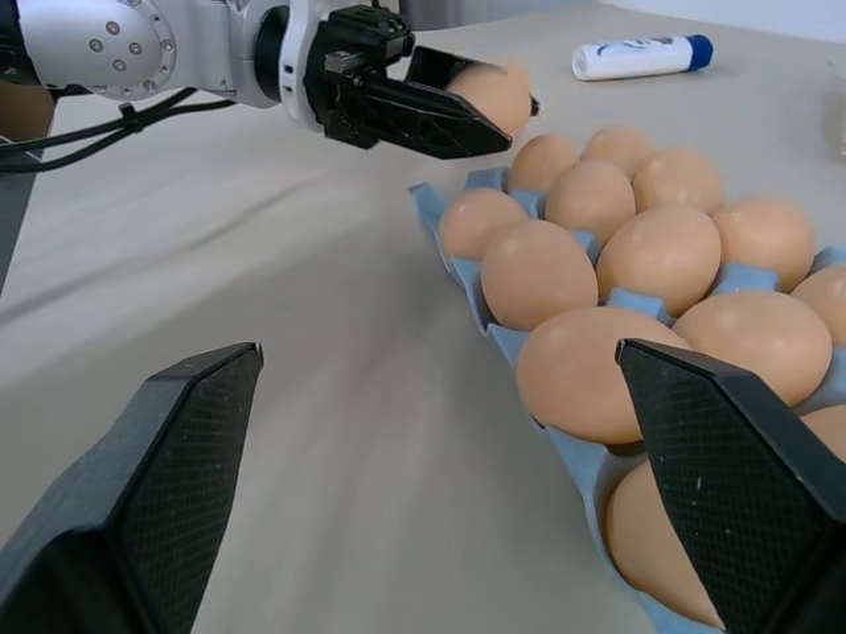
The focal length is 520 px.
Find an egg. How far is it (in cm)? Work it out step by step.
Pixel: (538, 276)
Endpoints: (484, 293), (586, 252)
Apparent size = √((586 − 484)² + (293 − 252)²) = 110 px
Physical size ≈ 3.9 cm
Distance = focal length × physical size / apparent size = 520 × 3.9 / 110 = 18.4 cm
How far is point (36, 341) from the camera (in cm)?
25.1
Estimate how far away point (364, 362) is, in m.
0.220
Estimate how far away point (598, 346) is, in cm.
14.6
